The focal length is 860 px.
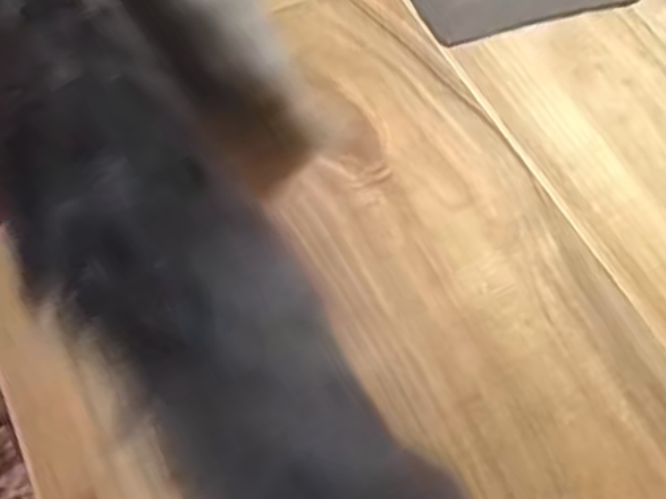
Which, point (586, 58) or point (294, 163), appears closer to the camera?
point (294, 163)

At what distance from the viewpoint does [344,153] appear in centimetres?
69.1

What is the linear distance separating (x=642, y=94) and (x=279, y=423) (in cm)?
59.6

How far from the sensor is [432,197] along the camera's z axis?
26.61 inches

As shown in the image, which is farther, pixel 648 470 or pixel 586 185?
pixel 586 185

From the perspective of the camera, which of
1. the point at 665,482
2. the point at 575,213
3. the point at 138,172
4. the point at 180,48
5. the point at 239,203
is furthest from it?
the point at 575,213

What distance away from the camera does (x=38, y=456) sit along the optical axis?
1.840ft

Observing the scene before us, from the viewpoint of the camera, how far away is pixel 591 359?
610 mm

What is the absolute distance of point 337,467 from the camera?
0.231 m

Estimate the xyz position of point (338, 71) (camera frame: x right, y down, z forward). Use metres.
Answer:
(0.005, -0.153, 0.734)

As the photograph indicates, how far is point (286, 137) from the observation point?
1.315ft

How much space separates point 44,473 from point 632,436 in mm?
388

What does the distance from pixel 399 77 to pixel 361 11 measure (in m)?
0.090

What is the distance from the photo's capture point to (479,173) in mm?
686

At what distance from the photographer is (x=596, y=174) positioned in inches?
27.15

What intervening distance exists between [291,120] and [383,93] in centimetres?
34.5

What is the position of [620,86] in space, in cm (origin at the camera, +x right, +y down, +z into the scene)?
(24.8, -14.1, 73.0)

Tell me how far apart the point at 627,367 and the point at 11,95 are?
18.89 inches

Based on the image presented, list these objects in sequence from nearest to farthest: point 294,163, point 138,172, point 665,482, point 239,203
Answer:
1. point 138,172
2. point 239,203
3. point 294,163
4. point 665,482

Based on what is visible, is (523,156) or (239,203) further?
(523,156)

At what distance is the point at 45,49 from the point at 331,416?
0.463ft

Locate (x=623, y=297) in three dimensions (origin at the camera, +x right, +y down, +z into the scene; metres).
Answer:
(0.215, 0.036, 0.635)

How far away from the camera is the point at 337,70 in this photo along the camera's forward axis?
735 mm
